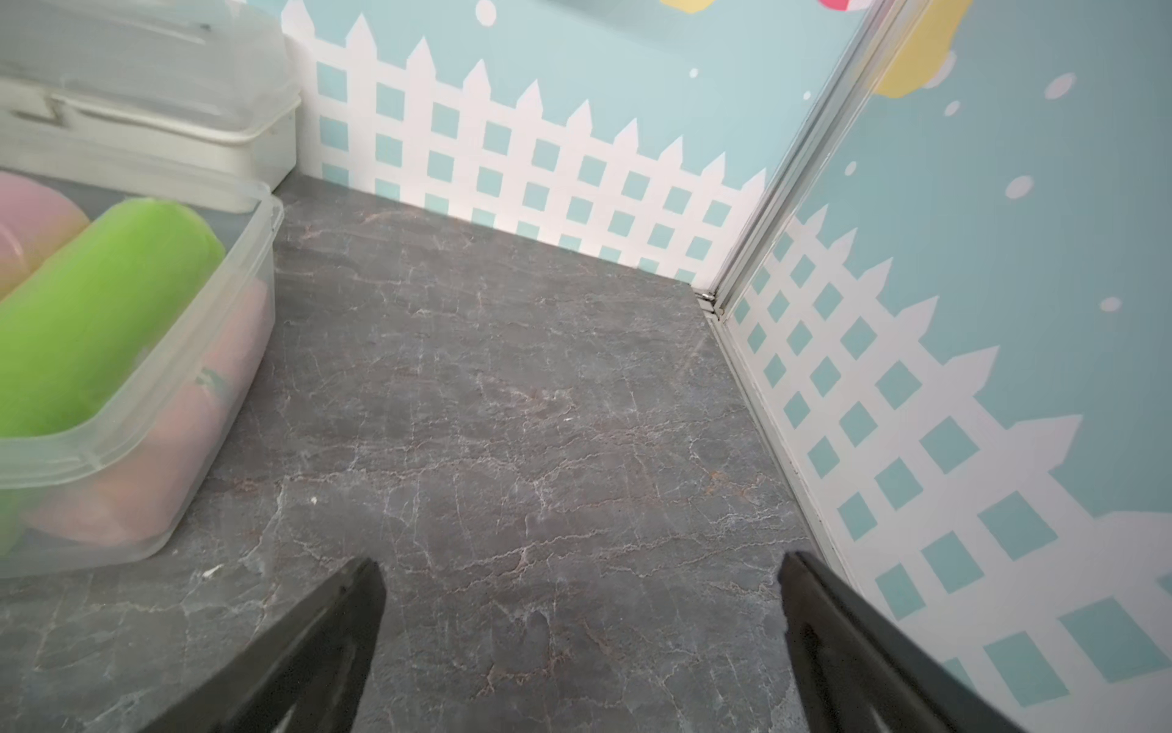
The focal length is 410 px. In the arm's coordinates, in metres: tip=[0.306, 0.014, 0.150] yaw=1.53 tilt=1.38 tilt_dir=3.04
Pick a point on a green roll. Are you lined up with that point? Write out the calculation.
Green roll: pixel (95, 316)
Where the gripper would land if lowered vertically: below the picture
Offset right in the picture ≈ -0.197 m
Offset up in the picture ≈ 0.099 m
Picture right, in the arm's axes = (cos(yaw), sin(yaw)) = (cos(1.53), sin(1.53)) = (0.041, 0.999)
Picture up, in the arm's axes = (-sin(yaw), cos(yaw)) = (-0.999, 0.041)
Move = offset right × picture right + offset up × picture up = -0.197 × (0.041, 0.999) + 0.099 × (-0.999, 0.041) = (-0.107, -0.193) m
New position = tip + move = (0.306, 0.014) + (-0.107, -0.193) = (0.199, -0.179) m
Length of the move = √((-0.107)² + (-0.193)²) = 0.221 m
Lined up (within 0.02 m)? 0.221 ≥ 0.02, so no
